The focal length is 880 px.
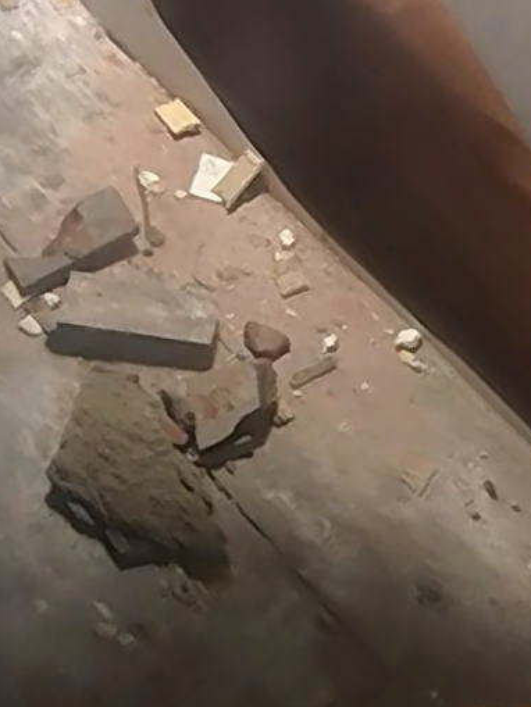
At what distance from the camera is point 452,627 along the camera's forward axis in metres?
0.44

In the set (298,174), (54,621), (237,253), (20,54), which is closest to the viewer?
(298,174)

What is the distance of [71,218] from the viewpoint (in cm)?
52.2

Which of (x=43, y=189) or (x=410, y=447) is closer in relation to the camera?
(x=410, y=447)

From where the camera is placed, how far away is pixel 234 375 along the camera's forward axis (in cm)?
47.0

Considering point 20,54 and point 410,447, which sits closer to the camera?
point 410,447

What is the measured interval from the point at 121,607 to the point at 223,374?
12.9 cm

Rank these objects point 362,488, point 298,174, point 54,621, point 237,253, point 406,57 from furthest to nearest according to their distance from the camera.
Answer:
point 237,253, point 362,488, point 54,621, point 298,174, point 406,57

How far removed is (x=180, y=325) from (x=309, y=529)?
0.419ft

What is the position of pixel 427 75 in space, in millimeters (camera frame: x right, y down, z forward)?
(50, -86, 273)

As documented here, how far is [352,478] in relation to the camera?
1.555ft

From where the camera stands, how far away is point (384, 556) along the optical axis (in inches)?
17.96

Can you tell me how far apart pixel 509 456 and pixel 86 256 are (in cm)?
25.9

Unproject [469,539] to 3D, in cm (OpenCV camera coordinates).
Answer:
(10.1, 9.3, 46.7)

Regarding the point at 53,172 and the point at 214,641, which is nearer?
the point at 214,641

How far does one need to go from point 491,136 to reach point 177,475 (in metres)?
0.24

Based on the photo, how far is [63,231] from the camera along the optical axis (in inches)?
20.34

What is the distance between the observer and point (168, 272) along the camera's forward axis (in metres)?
0.53

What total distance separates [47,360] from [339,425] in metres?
0.17

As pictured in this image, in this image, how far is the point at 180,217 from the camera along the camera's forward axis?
0.55m

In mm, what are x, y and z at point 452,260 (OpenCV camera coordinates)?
(63, -32, 304)

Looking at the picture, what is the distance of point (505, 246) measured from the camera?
0.970 feet

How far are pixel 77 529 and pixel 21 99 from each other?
31.3 centimetres
